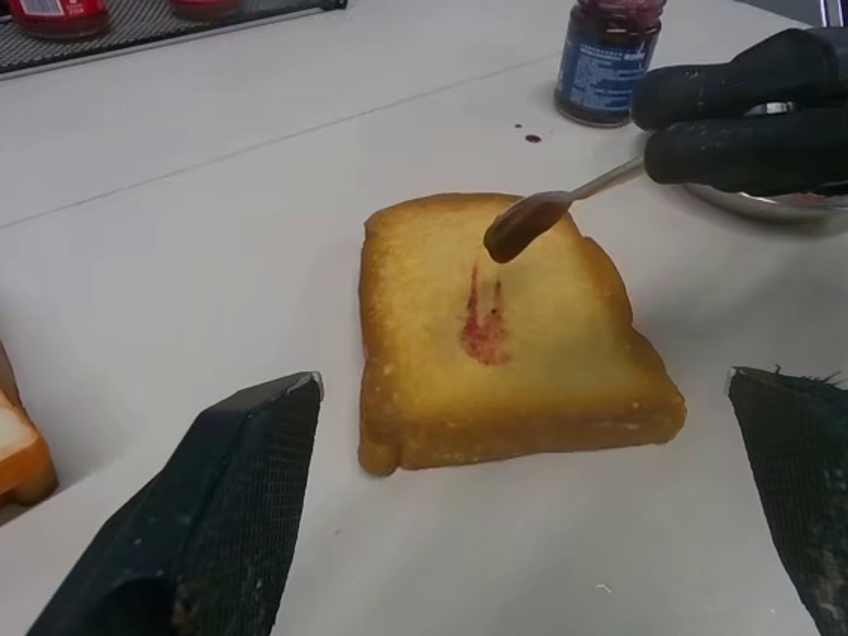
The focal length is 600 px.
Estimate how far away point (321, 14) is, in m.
0.464
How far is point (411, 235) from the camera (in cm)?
26.8
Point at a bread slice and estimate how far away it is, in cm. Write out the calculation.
Position in the image: (519, 357)
Opposite edges: (364, 340), (630, 310)
Size in pixels = sqrt((630 - 364)**2 + (340 - 310)**2) = 268 px
Actual size ~ 10.6 cm
Depth = focal length * actual size / size in pixels = 600 * 10.6 / 268 = 23.7 cm
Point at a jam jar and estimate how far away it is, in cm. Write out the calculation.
Position in the image: (617, 14)
Opposite edges: (567, 35), (650, 60)
Size in pixels = sqrt((650 - 567)**2 + (60 - 35)**2) = 87 px
Actual size ~ 5.5 cm
Depth = focal length * actual size / size in pixels = 600 * 5.5 / 87 = 37.9 cm
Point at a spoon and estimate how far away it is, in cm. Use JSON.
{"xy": [530, 217], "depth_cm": 21.0}
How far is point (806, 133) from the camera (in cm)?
13.1
